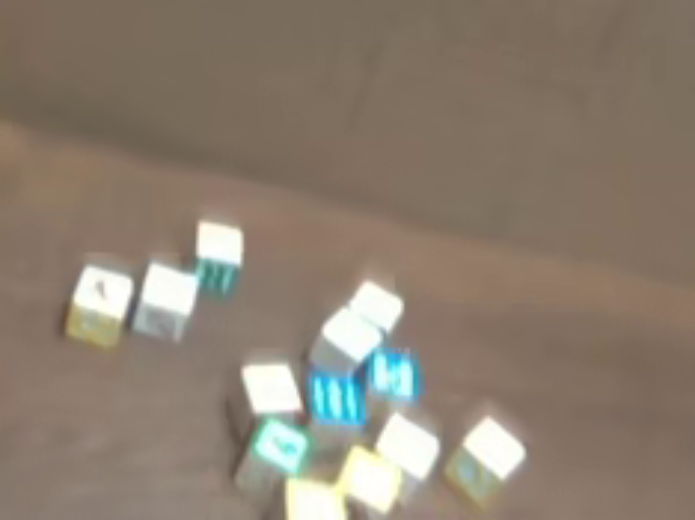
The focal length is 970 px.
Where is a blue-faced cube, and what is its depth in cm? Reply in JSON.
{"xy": [274, 459], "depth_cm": 50.8}
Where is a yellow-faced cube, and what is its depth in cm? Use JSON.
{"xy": [102, 292], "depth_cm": 56.4}
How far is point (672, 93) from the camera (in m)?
0.675
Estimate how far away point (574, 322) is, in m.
0.698
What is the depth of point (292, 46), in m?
0.668
